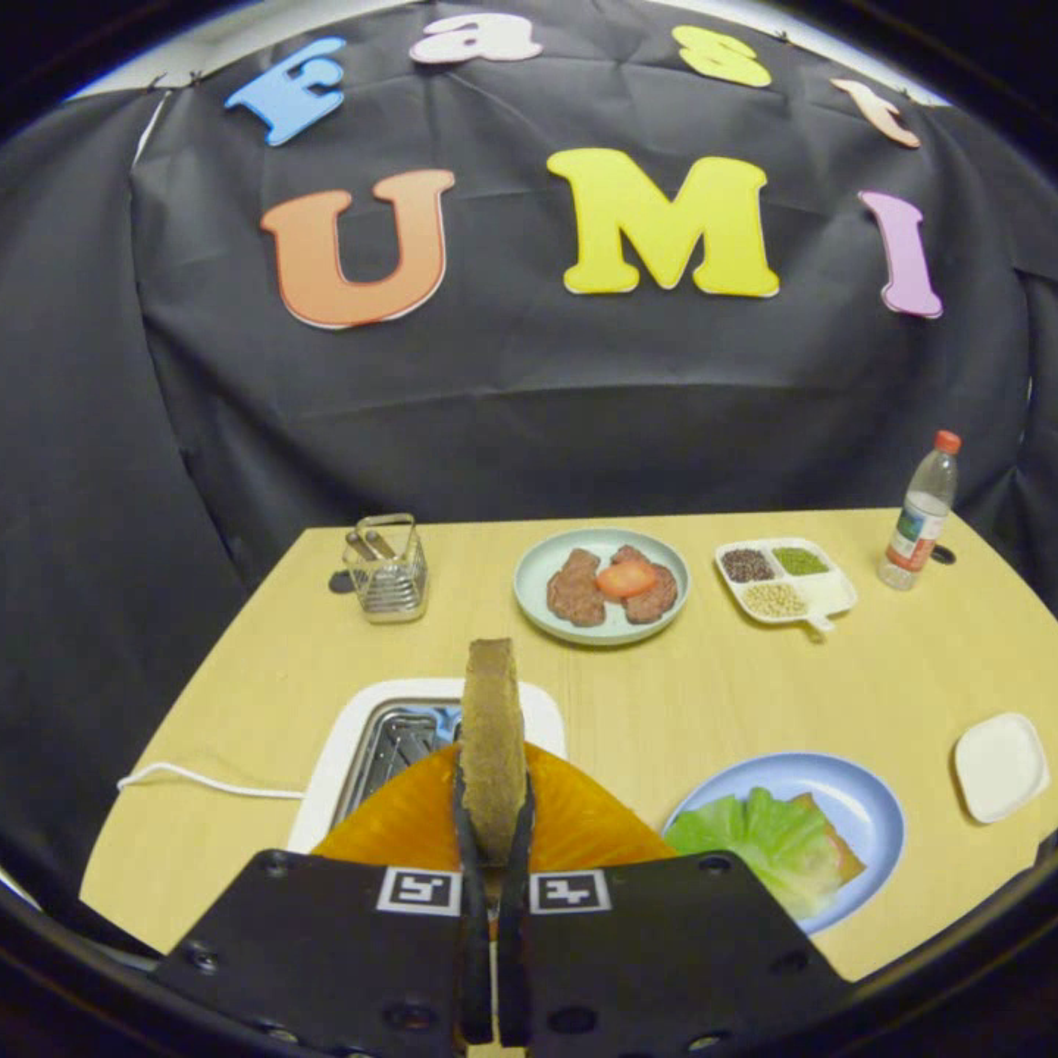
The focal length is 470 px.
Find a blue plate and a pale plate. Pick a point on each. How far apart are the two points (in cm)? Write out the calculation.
Blue plate: at (848, 791), depth ~ 24.7 cm
Pale plate: at (600, 541), depth ~ 60.7 cm
Gap across the image ~ 27.6 cm
Depth gap = 60.7 - 24.7 = 36.0 cm
Distance = sqrt(gap across the image**2 + depth gap**2) = sqrt(27.6**2 + 36.0**2) = 45.4 cm
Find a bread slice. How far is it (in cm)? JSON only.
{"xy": [490, 700], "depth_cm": 12.4}
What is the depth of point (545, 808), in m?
0.096
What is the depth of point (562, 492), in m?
0.786
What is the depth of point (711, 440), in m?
0.719
